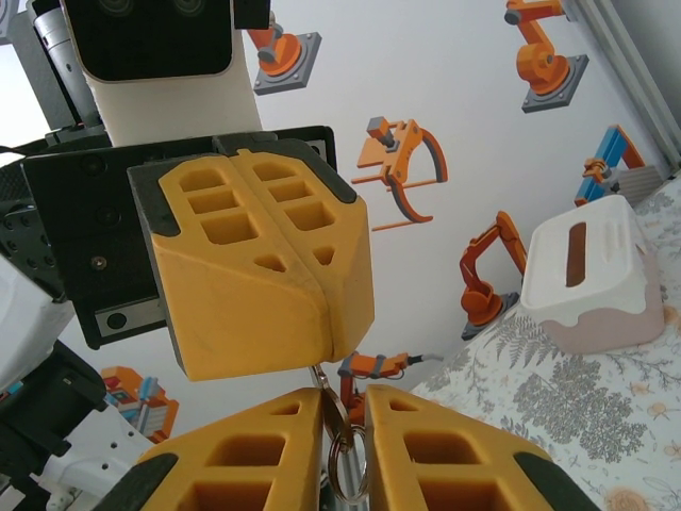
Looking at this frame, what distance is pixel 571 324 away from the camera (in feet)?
1.541

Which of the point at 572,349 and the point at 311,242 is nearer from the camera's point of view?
the point at 311,242

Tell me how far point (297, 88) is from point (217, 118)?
0.527 metres

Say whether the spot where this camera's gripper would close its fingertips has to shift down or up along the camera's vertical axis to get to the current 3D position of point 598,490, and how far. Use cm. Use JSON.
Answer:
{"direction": "down", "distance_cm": 17.8}

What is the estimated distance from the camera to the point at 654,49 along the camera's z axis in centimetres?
64.3

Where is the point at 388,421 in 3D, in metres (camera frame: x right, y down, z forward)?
(0.008, 0.030, 0.074)

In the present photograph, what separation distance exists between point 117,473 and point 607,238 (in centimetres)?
58.0

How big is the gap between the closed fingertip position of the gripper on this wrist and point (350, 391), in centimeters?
68.8

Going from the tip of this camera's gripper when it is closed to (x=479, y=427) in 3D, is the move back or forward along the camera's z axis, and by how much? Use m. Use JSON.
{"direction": "back", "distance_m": 0.021}

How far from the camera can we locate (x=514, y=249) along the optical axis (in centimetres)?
71.9

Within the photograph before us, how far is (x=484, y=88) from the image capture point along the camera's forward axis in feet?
2.137

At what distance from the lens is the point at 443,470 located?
6.0cm

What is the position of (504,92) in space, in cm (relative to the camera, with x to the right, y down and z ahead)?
(25.7, -25.6, 65.6)

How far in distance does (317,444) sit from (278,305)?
0.086ft

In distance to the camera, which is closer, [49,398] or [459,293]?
[49,398]

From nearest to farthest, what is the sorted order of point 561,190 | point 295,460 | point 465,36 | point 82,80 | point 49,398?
1. point 295,460
2. point 82,80
3. point 49,398
4. point 465,36
5. point 561,190

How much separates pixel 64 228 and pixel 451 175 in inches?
24.68

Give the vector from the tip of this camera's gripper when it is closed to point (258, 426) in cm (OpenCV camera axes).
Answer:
(-1.5, -0.4, -2.0)

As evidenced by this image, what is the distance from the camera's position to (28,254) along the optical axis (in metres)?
0.227

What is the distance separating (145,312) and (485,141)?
639mm

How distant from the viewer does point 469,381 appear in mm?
597

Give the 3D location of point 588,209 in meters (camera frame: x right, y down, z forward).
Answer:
(0.335, -0.061, 0.564)

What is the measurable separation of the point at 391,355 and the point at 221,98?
66.0 cm

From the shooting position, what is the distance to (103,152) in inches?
4.71

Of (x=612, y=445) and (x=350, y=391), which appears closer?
(x=612, y=445)

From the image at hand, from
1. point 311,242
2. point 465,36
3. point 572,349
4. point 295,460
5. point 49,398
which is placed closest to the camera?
point 295,460

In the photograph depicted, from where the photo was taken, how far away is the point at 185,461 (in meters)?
0.063
